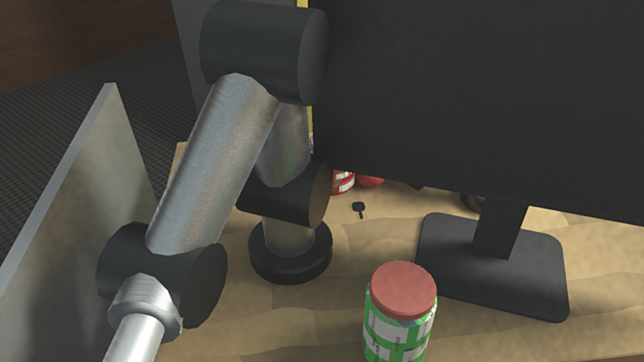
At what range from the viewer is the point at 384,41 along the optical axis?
51.8 centimetres

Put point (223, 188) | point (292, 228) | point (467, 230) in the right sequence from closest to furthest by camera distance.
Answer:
1. point (223, 188)
2. point (292, 228)
3. point (467, 230)

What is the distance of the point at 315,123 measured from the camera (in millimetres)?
623

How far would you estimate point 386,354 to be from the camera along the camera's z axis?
528mm

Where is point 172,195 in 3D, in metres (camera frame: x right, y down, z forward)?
(-0.163, 0.016, 0.483)

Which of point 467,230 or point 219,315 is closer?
point 219,315

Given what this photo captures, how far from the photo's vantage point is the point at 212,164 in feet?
1.54

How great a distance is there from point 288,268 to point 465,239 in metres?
0.29

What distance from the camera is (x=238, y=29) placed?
1.453 ft

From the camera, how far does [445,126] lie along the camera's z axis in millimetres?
562

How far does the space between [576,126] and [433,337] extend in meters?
0.32

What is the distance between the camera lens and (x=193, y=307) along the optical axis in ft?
1.63

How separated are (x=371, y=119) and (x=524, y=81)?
188mm

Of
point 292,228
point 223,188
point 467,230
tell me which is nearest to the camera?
point 223,188

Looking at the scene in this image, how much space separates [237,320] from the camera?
624 mm

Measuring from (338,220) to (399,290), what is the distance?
0.28m

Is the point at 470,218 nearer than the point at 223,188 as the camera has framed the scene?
No

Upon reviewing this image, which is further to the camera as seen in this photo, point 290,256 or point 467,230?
point 467,230

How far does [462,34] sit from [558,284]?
0.40 m

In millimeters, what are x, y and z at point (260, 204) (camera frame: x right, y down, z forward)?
(-82, 31, 589)

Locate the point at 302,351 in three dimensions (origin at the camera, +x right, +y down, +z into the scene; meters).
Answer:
(-0.025, 0.226, 0.587)

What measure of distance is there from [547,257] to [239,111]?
0.53 meters

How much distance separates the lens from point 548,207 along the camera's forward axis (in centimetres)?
59.2
